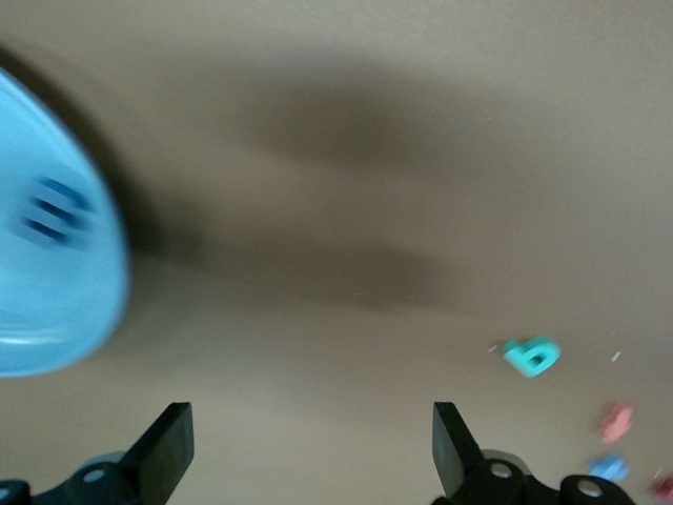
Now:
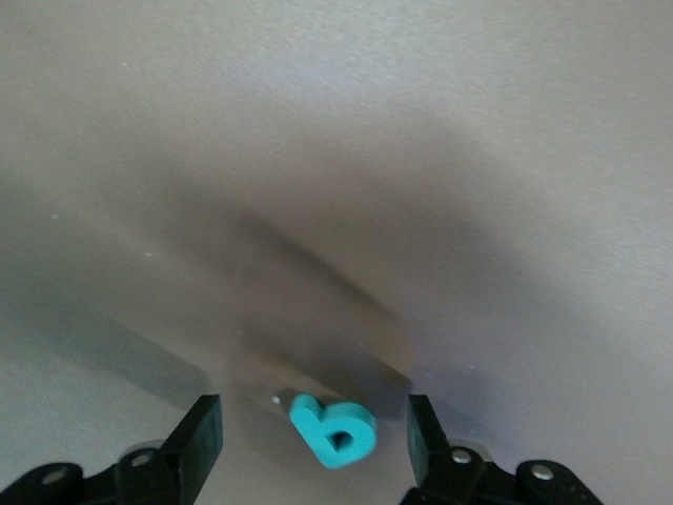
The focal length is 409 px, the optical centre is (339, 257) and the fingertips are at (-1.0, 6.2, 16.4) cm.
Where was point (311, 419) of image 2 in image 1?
[520, 352]
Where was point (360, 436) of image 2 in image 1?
[549, 354]
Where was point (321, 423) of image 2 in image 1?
[525, 353]
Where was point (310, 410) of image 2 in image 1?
[516, 348]
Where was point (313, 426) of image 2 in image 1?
[522, 356]
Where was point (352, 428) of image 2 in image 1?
[545, 351]
